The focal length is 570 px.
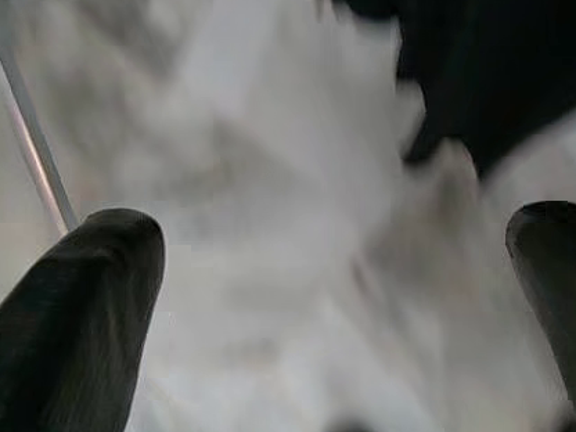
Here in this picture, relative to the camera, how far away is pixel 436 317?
648 millimetres

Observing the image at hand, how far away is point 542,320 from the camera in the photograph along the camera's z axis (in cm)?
9.3

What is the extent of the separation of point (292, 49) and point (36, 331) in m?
0.750

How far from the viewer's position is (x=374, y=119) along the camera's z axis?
73.7 cm

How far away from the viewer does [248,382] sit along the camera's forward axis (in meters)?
0.643

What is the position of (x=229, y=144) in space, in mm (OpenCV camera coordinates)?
(-76, -93, 730)

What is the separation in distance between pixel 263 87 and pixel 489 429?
503 mm

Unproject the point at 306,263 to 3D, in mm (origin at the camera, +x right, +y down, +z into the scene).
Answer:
(23, 57, 674)

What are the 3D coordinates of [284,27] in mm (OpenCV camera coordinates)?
(-4, -265, 778)

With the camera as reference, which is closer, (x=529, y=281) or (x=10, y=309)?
(x=10, y=309)

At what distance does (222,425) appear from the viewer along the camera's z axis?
633mm

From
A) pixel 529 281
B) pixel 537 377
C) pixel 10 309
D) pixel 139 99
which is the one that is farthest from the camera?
pixel 139 99

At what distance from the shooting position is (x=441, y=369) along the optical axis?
63.3 centimetres

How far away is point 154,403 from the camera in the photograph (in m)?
0.644

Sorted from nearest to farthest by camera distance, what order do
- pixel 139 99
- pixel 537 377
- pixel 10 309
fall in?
1. pixel 10 309
2. pixel 537 377
3. pixel 139 99

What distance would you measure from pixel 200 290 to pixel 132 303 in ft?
1.961

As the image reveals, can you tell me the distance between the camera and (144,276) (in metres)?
0.093

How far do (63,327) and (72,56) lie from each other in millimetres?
812

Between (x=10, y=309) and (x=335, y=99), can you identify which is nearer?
(x=10, y=309)

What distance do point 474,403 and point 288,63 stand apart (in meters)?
0.489

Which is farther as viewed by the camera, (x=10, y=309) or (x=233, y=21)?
(x=233, y=21)

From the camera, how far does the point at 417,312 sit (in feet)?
2.135

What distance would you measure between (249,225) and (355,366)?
0.208 metres
